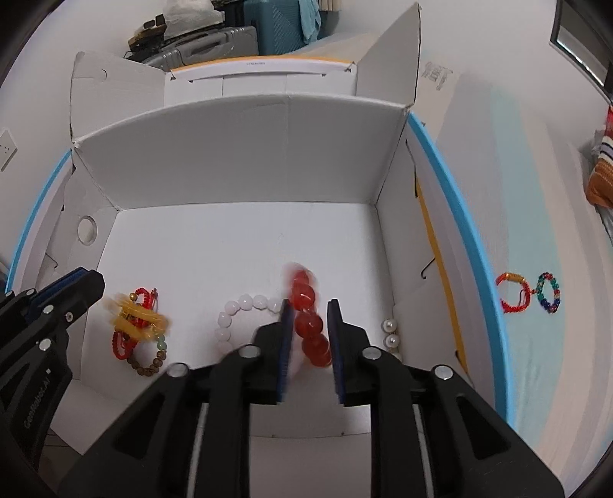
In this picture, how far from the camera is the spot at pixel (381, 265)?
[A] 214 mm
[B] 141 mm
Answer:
A
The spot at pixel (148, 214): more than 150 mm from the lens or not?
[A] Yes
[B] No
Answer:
A
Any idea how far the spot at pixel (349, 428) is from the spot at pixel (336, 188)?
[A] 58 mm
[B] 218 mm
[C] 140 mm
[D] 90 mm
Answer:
B
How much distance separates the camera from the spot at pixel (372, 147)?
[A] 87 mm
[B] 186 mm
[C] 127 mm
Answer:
B
